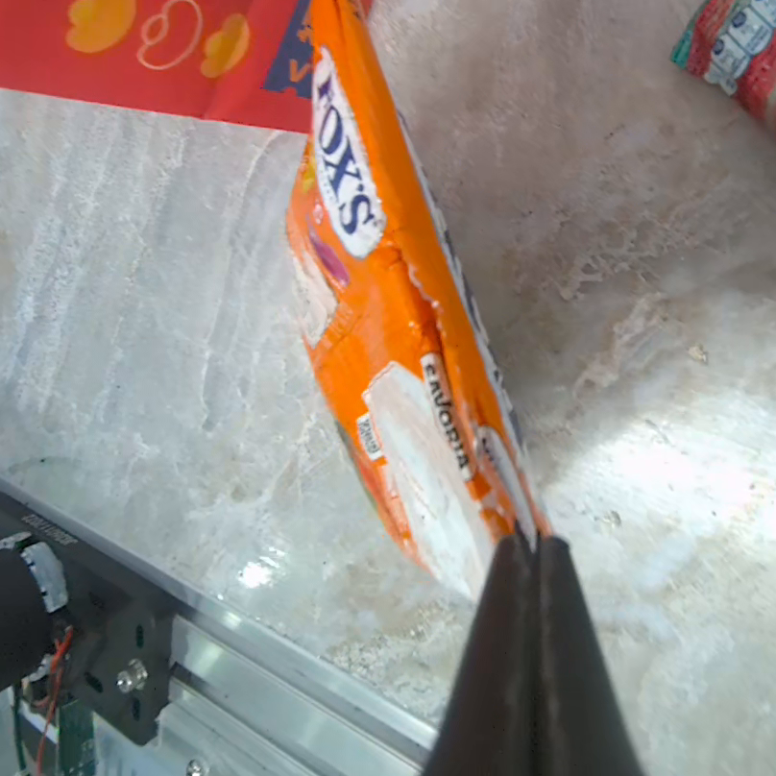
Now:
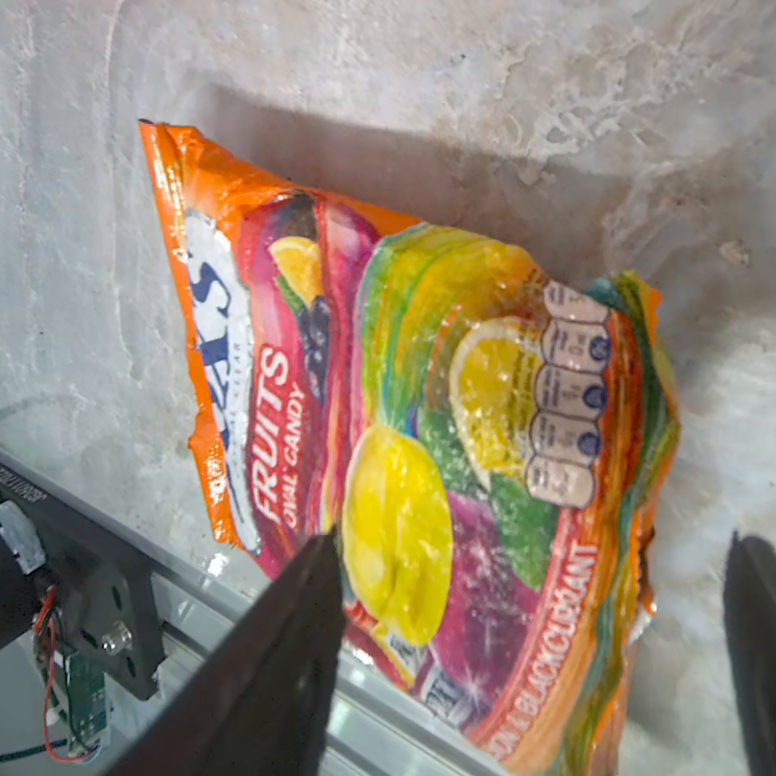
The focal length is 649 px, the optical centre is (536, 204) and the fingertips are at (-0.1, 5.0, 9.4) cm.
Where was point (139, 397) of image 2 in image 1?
[206, 446]
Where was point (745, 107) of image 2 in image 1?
[707, 265]
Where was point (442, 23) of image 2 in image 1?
[519, 189]
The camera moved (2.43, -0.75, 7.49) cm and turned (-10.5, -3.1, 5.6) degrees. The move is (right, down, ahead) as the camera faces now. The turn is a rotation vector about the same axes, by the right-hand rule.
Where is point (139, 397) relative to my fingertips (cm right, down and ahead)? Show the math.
Same point in image 1: (206, 446)
Lens distortion: small
Corrected for the turn = (206, 446) rotated by (10.5, 3.1, -5.6) degrees = (282, 340)
Parallax in x = 282 - 139 = 143 px
Pixels from centre = 282 - 536 = -254 px
Depth = (focal length * move right - pixels from centre * move ahead) / parallax = (649 * 2.43 - (-254) * 7.49) / 143 = (1577.07 - (-1902.46)) / 143 = 3479.53 / 143 = 24.3 cm
Right of the camera ~ -14.8 cm
Down from the camera ~ 6.7 cm
From the fingertips = (right, down, depth) - fingertips = (-14.8, 6.7, 24.3) - (-0.1, 5.0, 9.4) = (-14.7, 1.7, 14.9) cm
Would the fingertips close on that exact spot? no
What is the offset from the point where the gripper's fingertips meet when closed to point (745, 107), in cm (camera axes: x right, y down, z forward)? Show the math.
Same point in image 1: (707, 265)
Lens distortion: small, but non-square pixels can throw off triangulation
Depth by eye ~ 11.6 cm
Right of the camera = (x - centre x) * depth / focal length = (745 - 536) * 11.6 / 649 = 3.7 cm
Down from the camera = (y - centre y) * depth / focal length = (107 - 204) * 11.6 / 649 = -1.7 cm
From the fingertips = (right, down, depth) - fingertips = (3.7, -1.7, 11.6) - (-0.1, 5.0, 9.4) = (3.8, -6.7, 2.2) cm
Would the fingertips close on that exact spot? no
